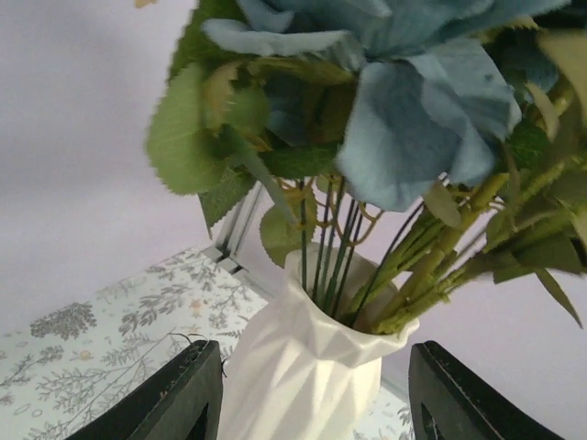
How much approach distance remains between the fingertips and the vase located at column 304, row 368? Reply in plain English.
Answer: The gripper's remaining advance to be level with the vase located at column 304, row 368 is 2.5 inches.
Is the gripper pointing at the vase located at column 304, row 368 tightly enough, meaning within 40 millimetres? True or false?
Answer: false
